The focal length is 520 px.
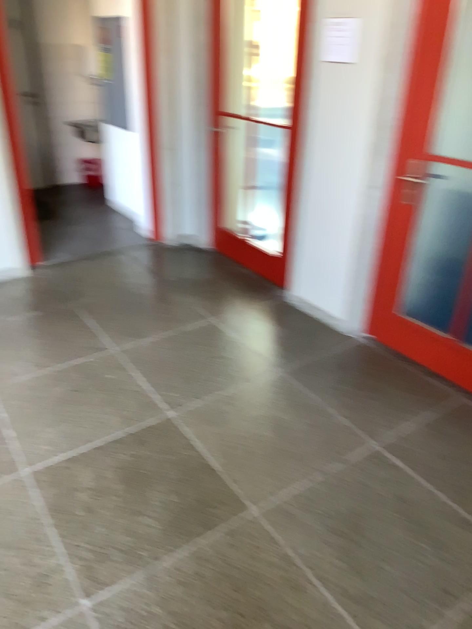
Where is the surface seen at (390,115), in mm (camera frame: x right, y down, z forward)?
(789, -973, 2646)

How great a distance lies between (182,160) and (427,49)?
230 centimetres

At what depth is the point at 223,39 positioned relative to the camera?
149 inches

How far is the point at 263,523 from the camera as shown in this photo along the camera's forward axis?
1938mm

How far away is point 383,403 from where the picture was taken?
260 centimetres

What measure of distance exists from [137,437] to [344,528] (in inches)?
38.1

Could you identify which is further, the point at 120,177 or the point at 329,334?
the point at 120,177

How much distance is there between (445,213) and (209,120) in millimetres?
2214

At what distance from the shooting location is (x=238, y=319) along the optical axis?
3346 millimetres

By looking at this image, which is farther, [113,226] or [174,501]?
[113,226]

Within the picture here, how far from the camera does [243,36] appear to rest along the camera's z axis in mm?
3707

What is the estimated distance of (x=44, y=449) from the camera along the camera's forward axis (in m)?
2.26

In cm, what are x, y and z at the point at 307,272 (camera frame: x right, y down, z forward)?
(48, -23, 346)

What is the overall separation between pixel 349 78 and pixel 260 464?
1.97 metres

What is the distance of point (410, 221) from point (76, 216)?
10.6 ft

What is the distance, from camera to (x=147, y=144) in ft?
13.9

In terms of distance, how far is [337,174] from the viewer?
9.73ft

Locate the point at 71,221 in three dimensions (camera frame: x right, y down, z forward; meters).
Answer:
(-1.51, -0.80, 4.81)

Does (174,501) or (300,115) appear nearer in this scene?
(174,501)

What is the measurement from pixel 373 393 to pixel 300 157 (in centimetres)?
149

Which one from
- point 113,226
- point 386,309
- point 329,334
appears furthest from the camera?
point 113,226

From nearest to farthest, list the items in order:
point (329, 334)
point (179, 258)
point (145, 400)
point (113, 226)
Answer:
point (145, 400) < point (329, 334) < point (179, 258) < point (113, 226)

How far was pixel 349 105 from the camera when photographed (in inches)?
108
